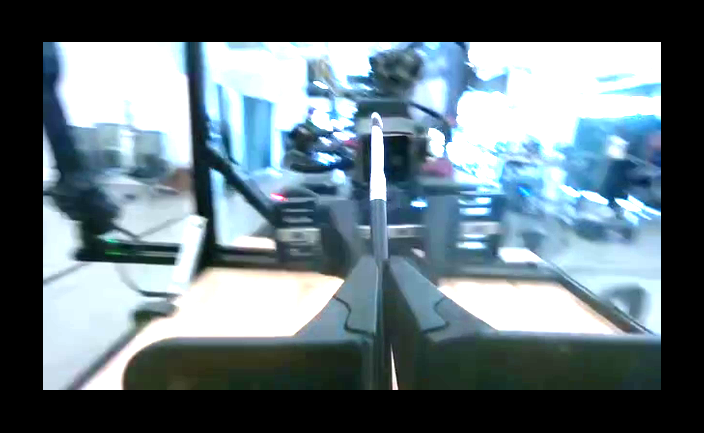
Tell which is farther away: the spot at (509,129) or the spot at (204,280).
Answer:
spot at (509,129)
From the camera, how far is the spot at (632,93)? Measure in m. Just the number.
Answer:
3.63
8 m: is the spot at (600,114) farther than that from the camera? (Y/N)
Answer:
N
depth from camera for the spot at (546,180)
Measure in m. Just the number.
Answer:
3.97
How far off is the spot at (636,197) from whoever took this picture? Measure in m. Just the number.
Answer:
3.62
